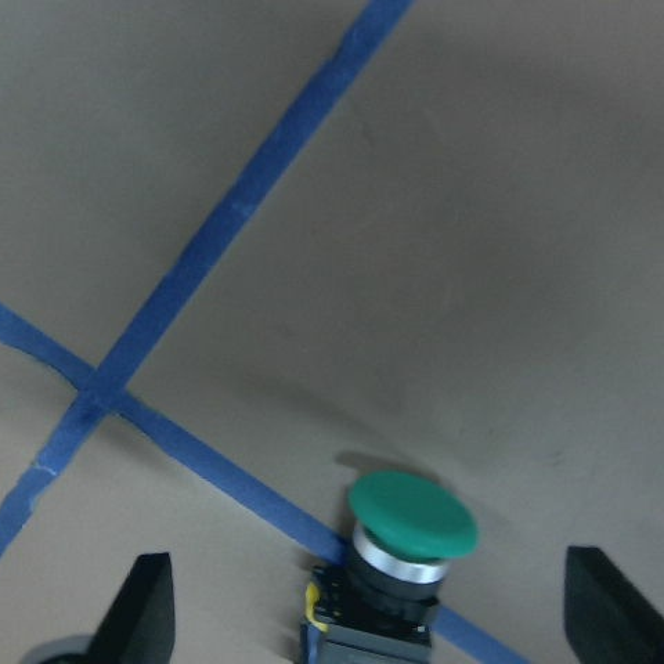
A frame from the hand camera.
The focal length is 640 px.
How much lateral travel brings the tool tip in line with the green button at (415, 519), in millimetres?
Right: 18 millimetres.
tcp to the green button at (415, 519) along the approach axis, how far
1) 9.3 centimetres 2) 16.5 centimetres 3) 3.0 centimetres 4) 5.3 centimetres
3) 3.0 centimetres
